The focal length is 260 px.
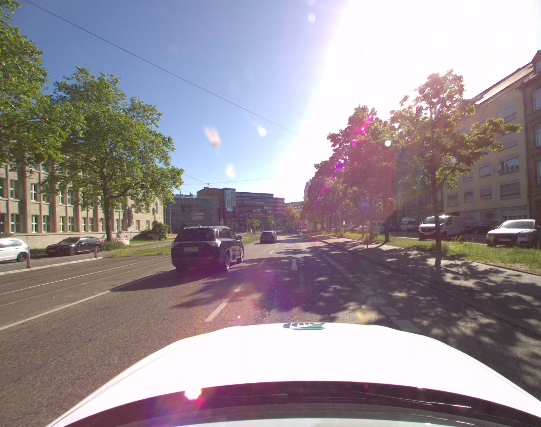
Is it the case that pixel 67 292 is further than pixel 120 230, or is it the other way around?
pixel 120 230

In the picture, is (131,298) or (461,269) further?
(461,269)

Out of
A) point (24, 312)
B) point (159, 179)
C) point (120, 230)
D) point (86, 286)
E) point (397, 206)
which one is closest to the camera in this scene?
point (24, 312)

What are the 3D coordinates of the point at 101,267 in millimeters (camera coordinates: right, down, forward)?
(-8192, 2667, 13707)

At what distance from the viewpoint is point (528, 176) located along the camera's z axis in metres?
22.9

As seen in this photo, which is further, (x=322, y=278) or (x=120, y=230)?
(x=120, y=230)

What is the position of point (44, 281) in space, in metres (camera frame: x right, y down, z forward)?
(-8.04, 2.46, 10.27)

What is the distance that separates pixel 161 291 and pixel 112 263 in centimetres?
1002

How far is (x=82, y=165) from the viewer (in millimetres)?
32797

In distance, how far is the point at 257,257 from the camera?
14793mm

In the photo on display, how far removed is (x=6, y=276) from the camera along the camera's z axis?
1222 cm

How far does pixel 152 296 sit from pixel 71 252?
21.0m

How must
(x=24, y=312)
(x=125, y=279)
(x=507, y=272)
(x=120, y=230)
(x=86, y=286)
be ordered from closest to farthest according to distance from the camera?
(x=24, y=312), (x=507, y=272), (x=86, y=286), (x=125, y=279), (x=120, y=230)

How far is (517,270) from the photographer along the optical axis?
255 inches

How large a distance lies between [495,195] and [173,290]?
35105 millimetres

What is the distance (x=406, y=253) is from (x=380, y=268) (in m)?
3.53

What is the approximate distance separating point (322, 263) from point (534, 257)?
23.8 feet

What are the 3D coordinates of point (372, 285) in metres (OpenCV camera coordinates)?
(2.75, 1.90, 6.47)

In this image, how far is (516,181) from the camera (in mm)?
24220

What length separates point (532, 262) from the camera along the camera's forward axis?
694cm

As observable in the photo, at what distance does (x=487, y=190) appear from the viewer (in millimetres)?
28302

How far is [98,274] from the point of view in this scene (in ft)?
37.0

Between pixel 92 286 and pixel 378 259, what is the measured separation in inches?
411
